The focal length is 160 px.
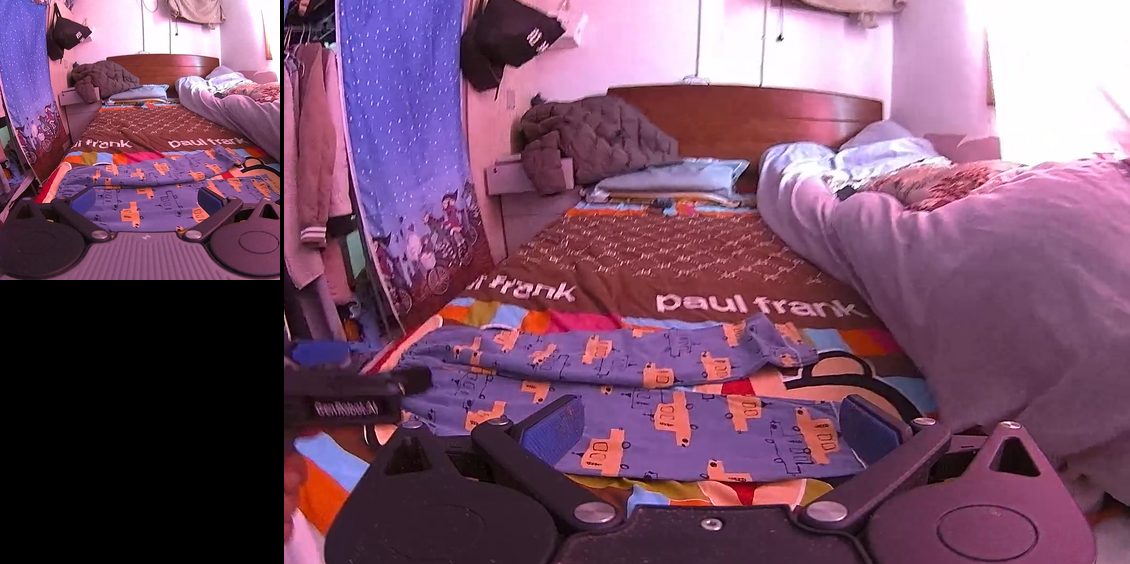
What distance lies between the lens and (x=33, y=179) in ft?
3.099

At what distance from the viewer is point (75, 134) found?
1.707 meters

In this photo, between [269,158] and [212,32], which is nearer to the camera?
[269,158]

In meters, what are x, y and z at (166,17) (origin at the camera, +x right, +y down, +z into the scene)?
(0.327, -1.645, 1.664)

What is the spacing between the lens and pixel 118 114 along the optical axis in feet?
4.126

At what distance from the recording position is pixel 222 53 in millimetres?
1807

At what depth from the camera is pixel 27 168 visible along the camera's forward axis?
937 mm

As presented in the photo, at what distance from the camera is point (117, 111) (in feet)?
4.400

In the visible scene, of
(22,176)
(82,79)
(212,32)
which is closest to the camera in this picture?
(22,176)

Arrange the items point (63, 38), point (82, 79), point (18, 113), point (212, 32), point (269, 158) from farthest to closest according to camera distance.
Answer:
point (212, 32) > point (82, 79) > point (63, 38) > point (18, 113) > point (269, 158)

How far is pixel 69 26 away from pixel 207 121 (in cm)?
144.0

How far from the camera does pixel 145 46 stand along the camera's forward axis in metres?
1.840

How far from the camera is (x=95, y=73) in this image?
1.500 metres

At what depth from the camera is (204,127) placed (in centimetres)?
88.9

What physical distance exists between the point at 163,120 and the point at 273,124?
68.4cm

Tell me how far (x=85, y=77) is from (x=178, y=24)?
143.1cm

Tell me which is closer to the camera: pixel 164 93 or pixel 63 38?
pixel 63 38

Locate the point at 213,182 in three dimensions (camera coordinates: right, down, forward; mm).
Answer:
(220, 127, 435)

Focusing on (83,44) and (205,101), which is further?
(83,44)

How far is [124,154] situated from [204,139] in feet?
1.286

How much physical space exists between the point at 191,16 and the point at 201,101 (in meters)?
1.372

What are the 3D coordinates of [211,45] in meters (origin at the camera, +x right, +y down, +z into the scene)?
(0.972, -1.348, 1.797)

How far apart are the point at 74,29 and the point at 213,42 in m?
1.776
